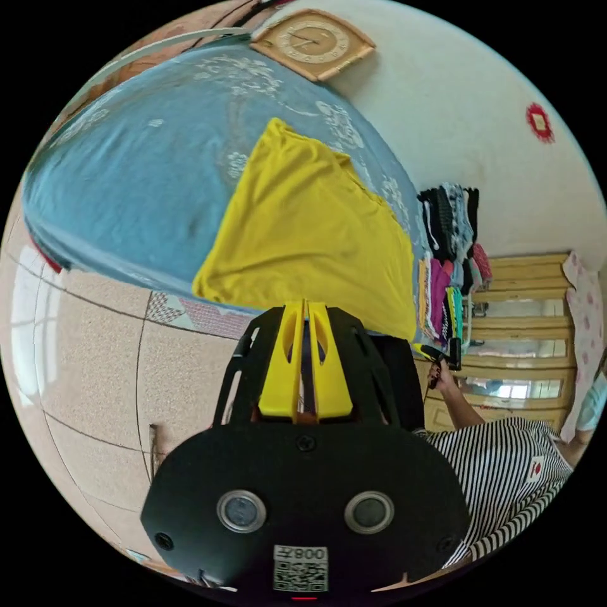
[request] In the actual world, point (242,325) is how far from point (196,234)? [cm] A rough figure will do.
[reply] approx. 68 cm
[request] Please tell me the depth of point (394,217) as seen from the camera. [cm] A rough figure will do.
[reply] approx. 60 cm
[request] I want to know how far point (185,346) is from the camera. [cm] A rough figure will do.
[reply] approx. 67 cm
